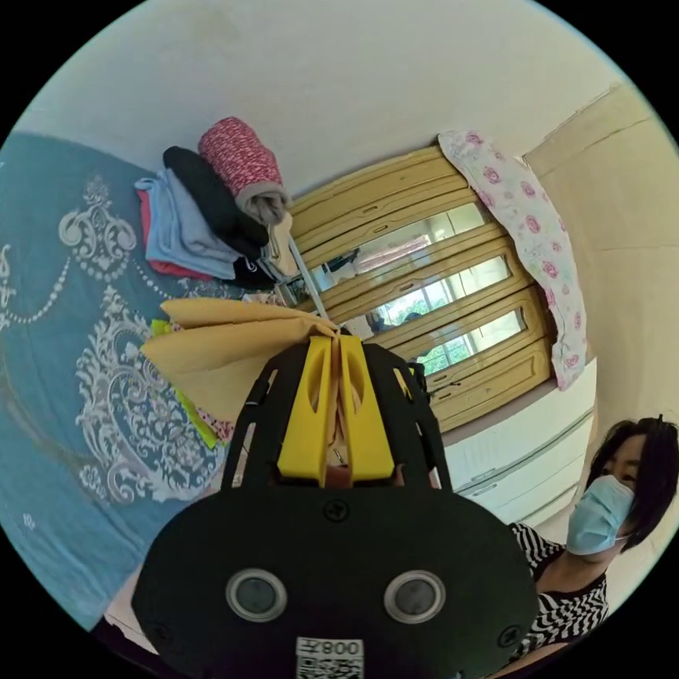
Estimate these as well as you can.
How far is the surface at (251,500) from where the picture was taken?
A) 0.05 m
B) 0.03 m
C) 0.01 m
A
Along the viewing direction, how far away is the surface at (433,367)?
A) 1.58 m
B) 14.04 m
C) 6.78 m
D) 3.28 m
A
distance camera the surface at (480,500)
A) 3.37 m
B) 6.82 m
C) 1.66 m
D) 0.82 m
C
Estimate the true distance between the surface at (251,500) and the surface at (477,359).
A) 0.25 m
B) 1.85 m
C) 0.95 m
D) 0.48 m
B
How far is the surface at (322,256) from me, looking through this camera?
A) 2.13 m
B) 1.45 m
B
So how far away from us is the surface at (456,181) in this picture?
A) 0.59 m
B) 1.26 m
B
what depth is the surface at (461,385) at
A) 0.83 m
B) 1.57 m
B
Depth to the surface at (477,359), please.
A) 1.53 m
B) 3.56 m
C) 2.33 m
D) 5.42 m
A
